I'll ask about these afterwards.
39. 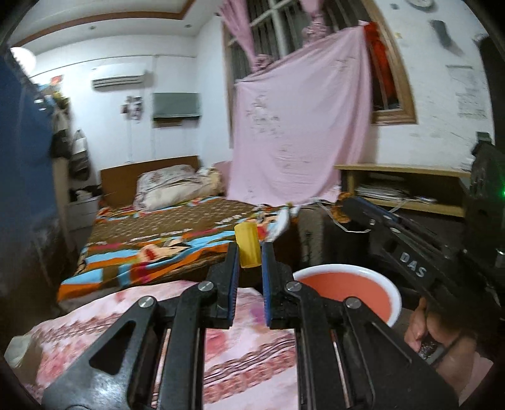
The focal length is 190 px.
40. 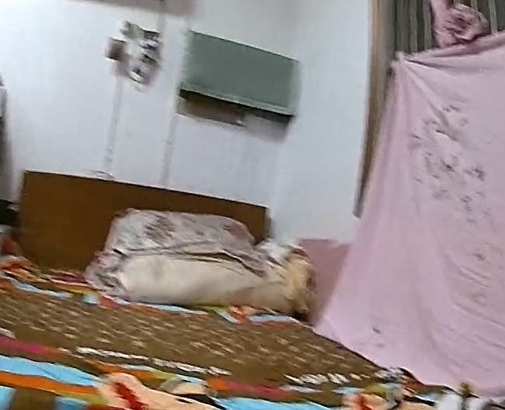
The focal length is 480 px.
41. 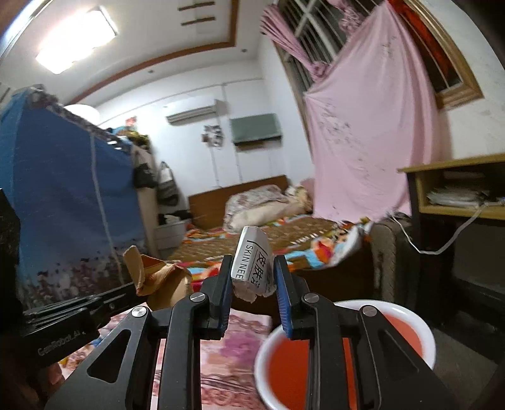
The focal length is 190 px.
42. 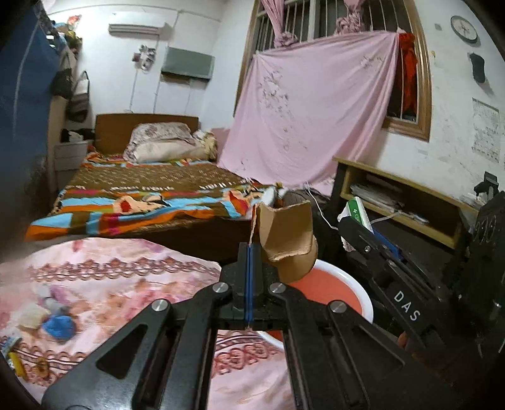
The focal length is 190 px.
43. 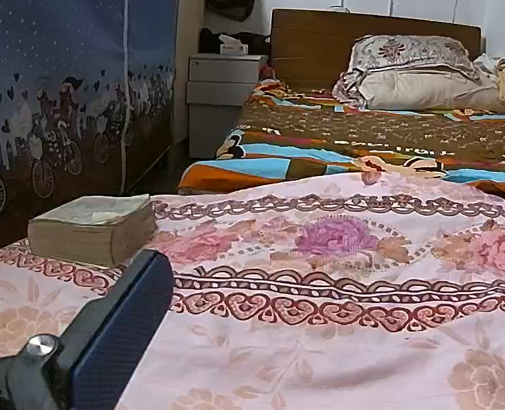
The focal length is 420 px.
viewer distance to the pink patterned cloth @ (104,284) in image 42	0.20 metres
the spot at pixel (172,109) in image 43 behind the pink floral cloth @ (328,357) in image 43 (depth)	1.88 metres
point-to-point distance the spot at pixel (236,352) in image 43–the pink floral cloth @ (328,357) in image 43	0.05 metres
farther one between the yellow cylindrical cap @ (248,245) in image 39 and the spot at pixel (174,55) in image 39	the spot at pixel (174,55) in image 39
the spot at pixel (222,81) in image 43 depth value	2.27 metres
